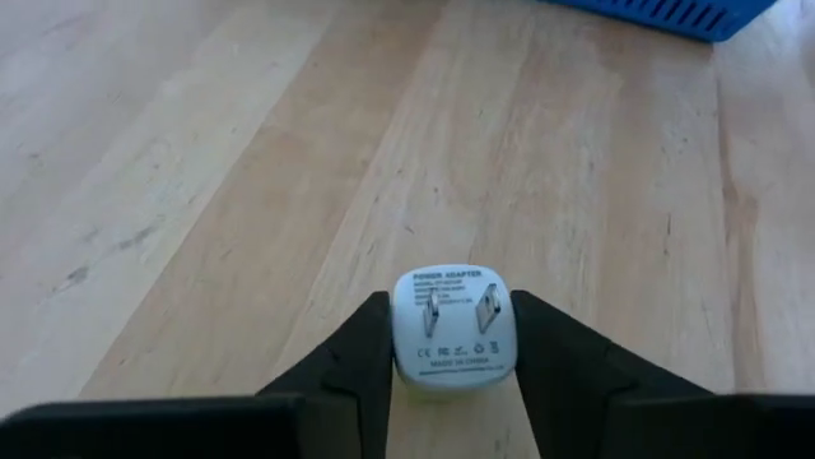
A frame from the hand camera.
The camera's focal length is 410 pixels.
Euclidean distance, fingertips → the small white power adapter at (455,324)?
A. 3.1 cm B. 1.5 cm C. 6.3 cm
B
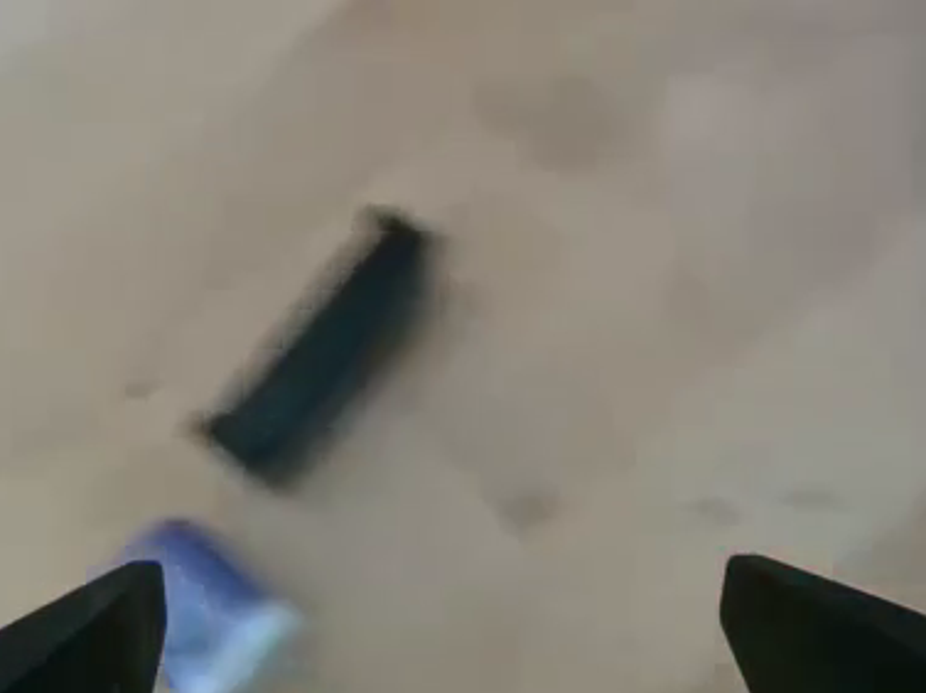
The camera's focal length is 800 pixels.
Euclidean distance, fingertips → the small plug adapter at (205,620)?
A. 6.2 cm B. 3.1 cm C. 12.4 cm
A
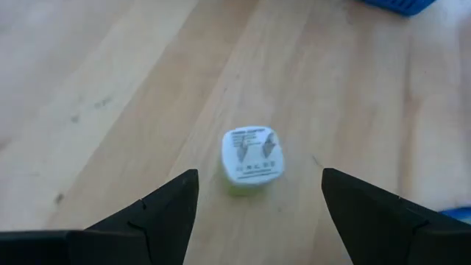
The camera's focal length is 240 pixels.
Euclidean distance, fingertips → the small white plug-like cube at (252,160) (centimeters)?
1.4 cm
